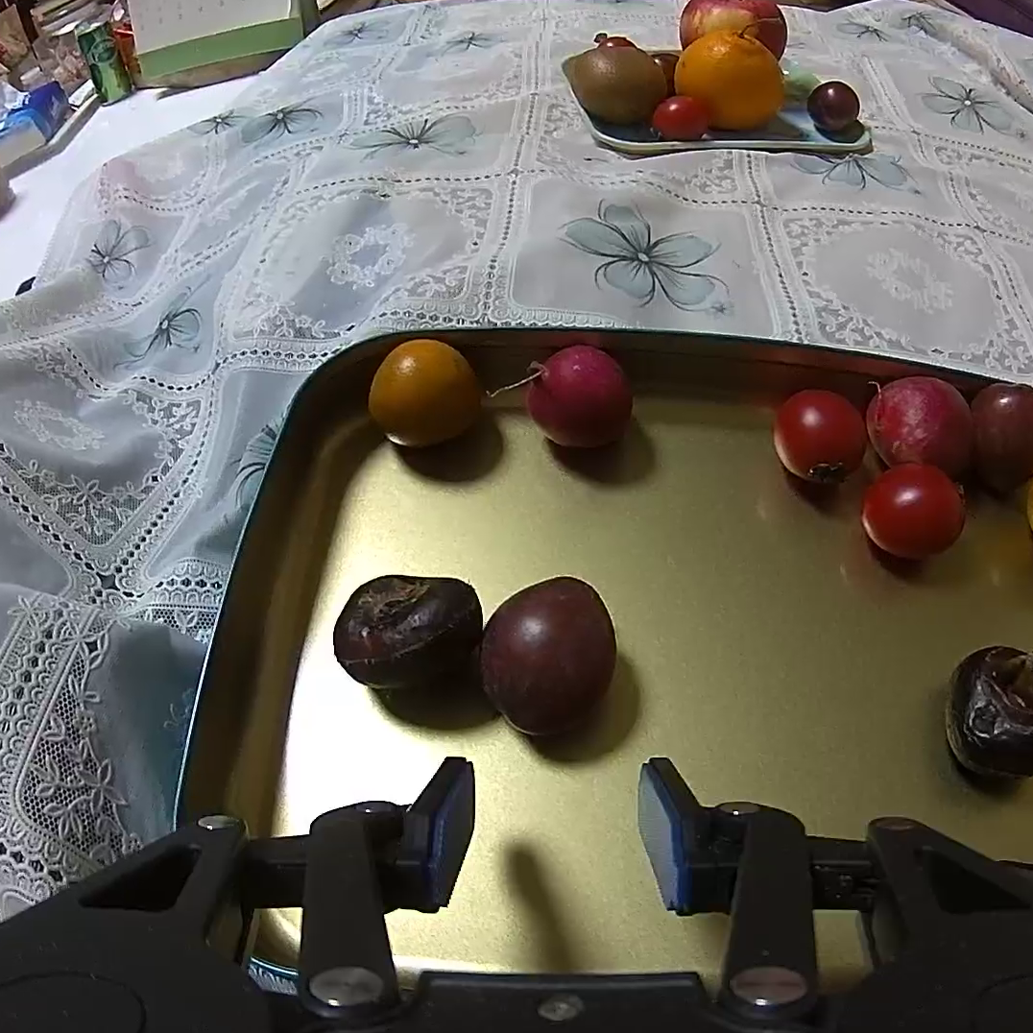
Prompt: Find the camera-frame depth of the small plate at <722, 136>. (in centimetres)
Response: 36.5 centimetres.

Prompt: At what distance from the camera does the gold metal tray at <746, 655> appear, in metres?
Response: 0.216 metres.

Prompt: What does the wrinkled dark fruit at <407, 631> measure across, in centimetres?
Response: 4.2 centimetres.

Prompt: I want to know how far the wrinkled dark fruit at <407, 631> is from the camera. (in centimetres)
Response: 18.3 centimetres.

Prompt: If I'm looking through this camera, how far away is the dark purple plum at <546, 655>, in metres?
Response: 0.183 metres.

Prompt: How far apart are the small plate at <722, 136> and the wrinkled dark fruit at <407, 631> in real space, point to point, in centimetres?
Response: 37.7 centimetres.

